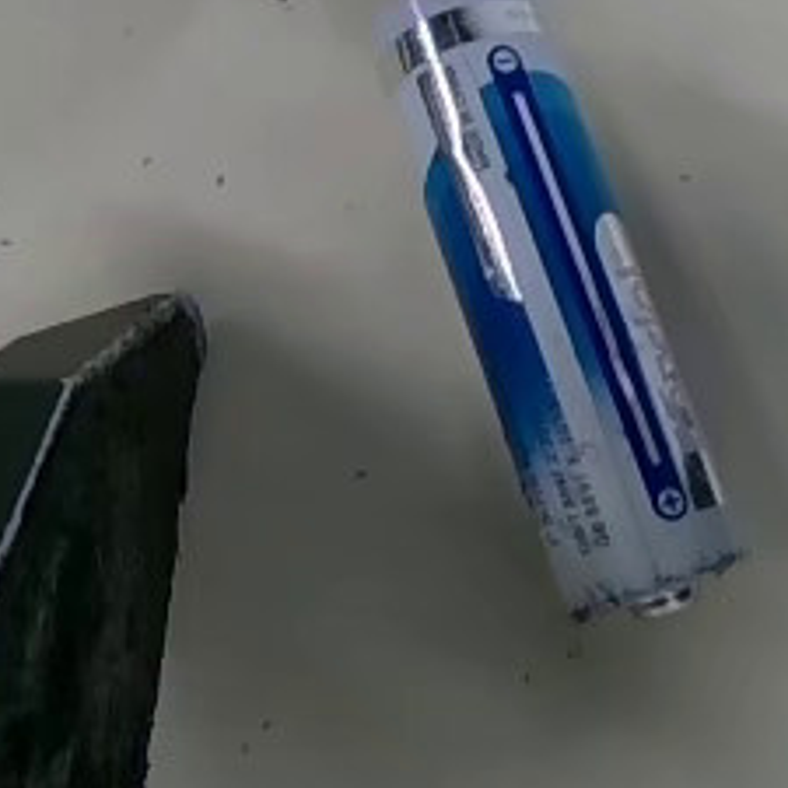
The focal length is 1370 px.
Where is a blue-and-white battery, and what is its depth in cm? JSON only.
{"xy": [604, 432], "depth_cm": 9.6}
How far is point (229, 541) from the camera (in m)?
0.10
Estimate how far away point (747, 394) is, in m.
0.11
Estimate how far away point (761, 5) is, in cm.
12.0
